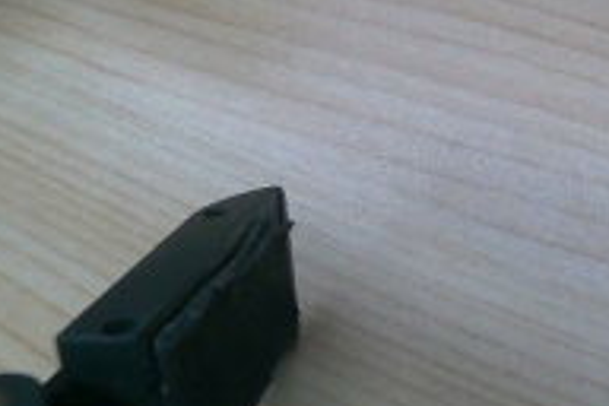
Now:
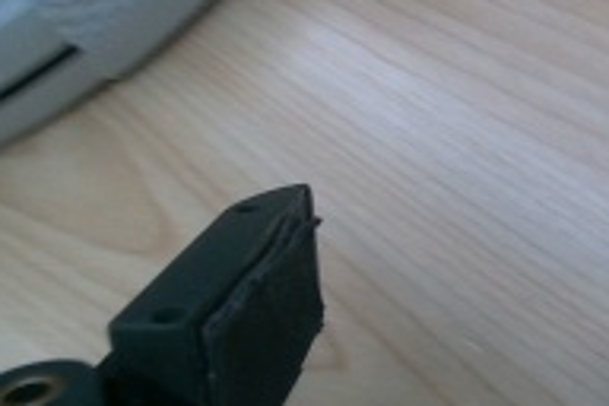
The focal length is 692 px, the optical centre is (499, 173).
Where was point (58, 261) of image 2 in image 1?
out of view
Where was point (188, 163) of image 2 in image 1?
out of view
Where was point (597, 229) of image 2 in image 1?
[355, 218]
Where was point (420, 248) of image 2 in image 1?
hidden
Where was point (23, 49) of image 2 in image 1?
out of view
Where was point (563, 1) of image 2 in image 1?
out of view
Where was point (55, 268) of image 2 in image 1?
out of view
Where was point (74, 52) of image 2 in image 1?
out of view
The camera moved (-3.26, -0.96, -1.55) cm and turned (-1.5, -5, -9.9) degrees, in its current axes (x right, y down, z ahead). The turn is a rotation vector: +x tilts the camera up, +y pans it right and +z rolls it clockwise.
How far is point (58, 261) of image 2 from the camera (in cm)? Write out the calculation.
In image 1: out of view, so can't triangulate
Depth: about 12.5 cm
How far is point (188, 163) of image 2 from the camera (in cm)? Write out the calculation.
In image 1: out of view, so can't triangulate
Depth: about 13.4 cm
